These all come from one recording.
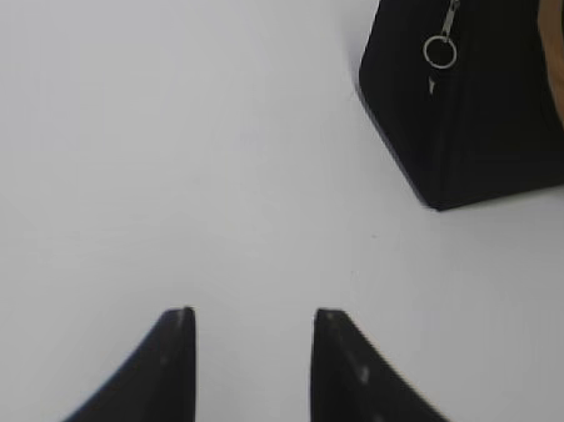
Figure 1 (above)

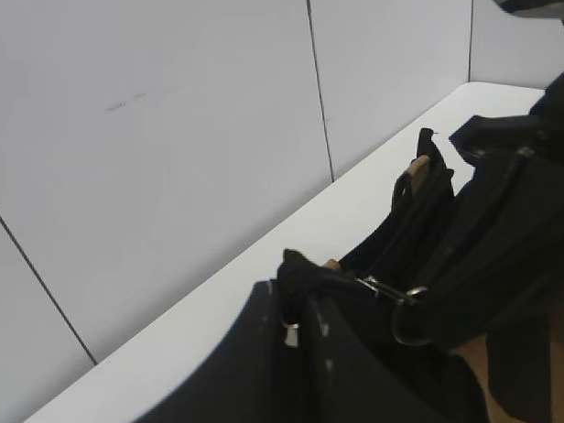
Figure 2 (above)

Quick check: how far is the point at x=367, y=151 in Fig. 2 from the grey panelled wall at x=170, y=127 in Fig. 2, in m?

Straight line: 0.345 m.

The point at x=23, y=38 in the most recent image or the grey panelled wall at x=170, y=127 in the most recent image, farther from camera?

Farther: the grey panelled wall at x=170, y=127 in the most recent image

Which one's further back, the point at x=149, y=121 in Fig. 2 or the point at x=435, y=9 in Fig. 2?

The point at x=435, y=9 in Fig. 2 is the farther one.

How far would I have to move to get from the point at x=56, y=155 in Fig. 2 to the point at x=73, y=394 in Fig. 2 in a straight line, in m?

Close to 0.217 m.

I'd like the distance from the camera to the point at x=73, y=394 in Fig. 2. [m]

The depth is 0.416 m.

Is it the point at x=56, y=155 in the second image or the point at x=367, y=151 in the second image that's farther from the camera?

Farther: the point at x=367, y=151 in the second image

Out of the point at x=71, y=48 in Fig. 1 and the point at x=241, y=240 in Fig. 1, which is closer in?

Looks like the point at x=241, y=240 in Fig. 1.

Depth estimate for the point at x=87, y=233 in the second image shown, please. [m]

Looks like 0.406 m.

